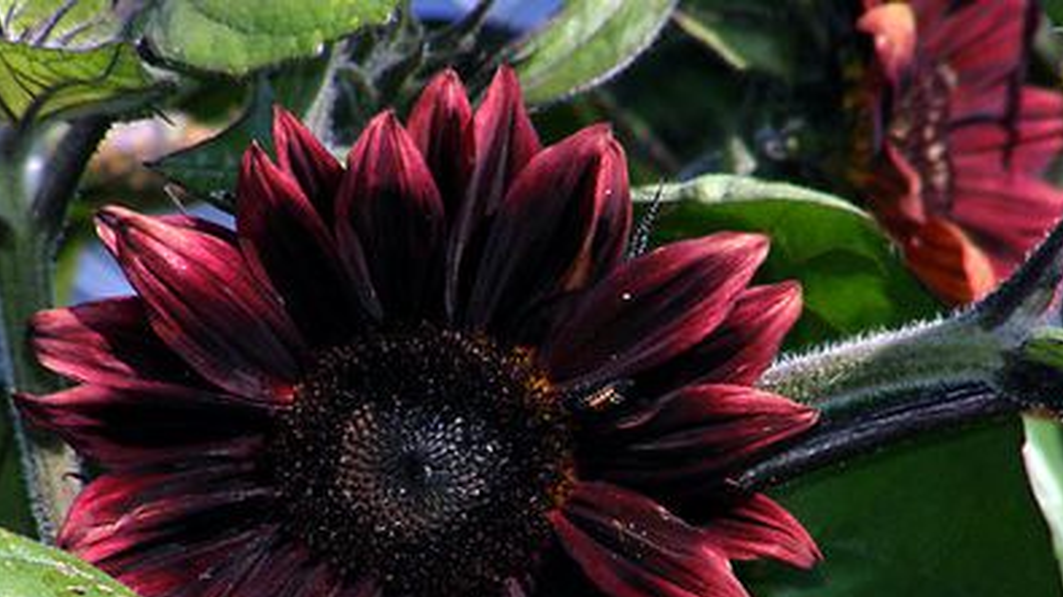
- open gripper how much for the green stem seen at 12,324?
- About 0.010 m.
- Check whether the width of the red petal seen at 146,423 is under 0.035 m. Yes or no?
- Yes.
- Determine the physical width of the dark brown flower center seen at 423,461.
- About 0.053 m.
